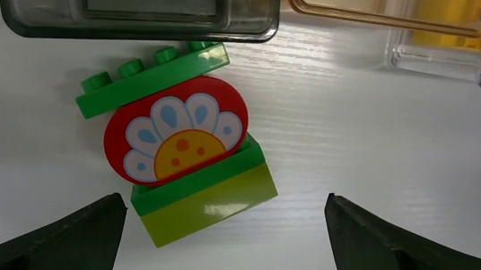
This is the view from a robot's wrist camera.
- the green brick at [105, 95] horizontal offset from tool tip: 0.05 m left.
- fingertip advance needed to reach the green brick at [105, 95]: 0.03 m.
